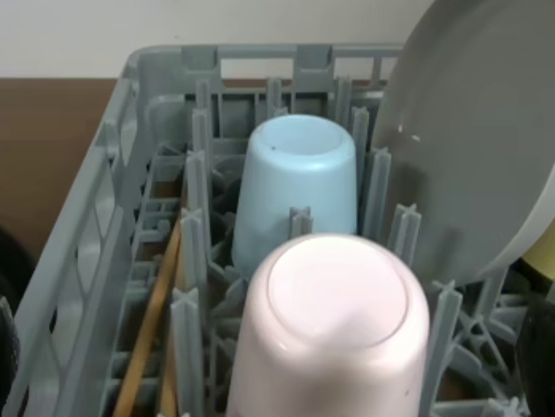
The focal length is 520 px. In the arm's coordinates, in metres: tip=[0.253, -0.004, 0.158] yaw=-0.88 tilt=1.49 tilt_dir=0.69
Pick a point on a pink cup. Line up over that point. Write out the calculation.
Pink cup: pixel (331, 312)
Where the gripper would land: below the image
Gap right in the image ≈ 0.020 m
Gap up in the image ≈ 0.040 m
Image right, in the arm's axes = (cos(yaw), sin(yaw)) = (cos(-0.88), sin(-0.88)) = (0.637, -0.771)
Image up, in the arm's axes = (-sin(yaw), cos(yaw)) = (0.771, 0.637)
Move = gap right × image right + gap up × image up = 0.020 × (0.637, -0.771) + 0.040 × (0.771, 0.637) = (0.044, 0.010) m
New position = tip + move = (0.253, -0.004) + (0.044, 0.010) = (0.297, 0.006) m
Length of the move = √(0.044² + 0.010²) = 0.045 m
Lined up to begin with (within 0.02 m)? 0.045 ≥ 0.02, so no
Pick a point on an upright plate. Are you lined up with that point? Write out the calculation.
Upright plate: pixel (495, 113)
Where the gripper would land: below the image
Gap right in the image ≈ 0.129 m
Gap up in the image ≈ 0.188 m
Image right, in the arm's axes = (cos(yaw), sin(yaw)) = (cos(-0.88), sin(-0.88)) = (0.637, -0.771)
Image up, in the arm's axes = (-sin(yaw), cos(yaw)) = (0.771, 0.637)
Move = gap right × image right + gap up × image up = 0.129 × (0.637, -0.771) + 0.188 × (0.771, 0.637) = (0.227, 0.020) m
New position = tip + move = (0.253, -0.004) + (0.227, 0.020) = (0.480, 0.016) m
Length of the move = √(0.227² + 0.020²) = 0.228 m
Lined up (within 0.02 m)? 0.228 ≥ 0.02, so no
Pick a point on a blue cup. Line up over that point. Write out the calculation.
Blue cup: pixel (296, 177)
Where the gripper would land: below the image
Gap right in the image ≈ 0.018 m
Gap up in the image ≈ 0.155 m
Image right, in the arm's axes = (cos(yaw), sin(yaw)) = (cos(-0.88), sin(-0.88)) = (0.637, -0.771)
Image up, in the arm's axes = (-sin(yaw), cos(yaw)) = (0.771, 0.637)
Move = gap right × image right + gap up × image up = 0.018 × (0.637, -0.771) + 0.155 × (0.771, 0.637) = (0.131, 0.085) m
New position = tip + move = (0.253, -0.004) + (0.131, 0.085) = (0.384, 0.081) m
Length of the move = √(0.131² + 0.085²) = 0.156 m
Lined up to begin with (within 0.02 m)? 0.156 ≥ 0.02, so no
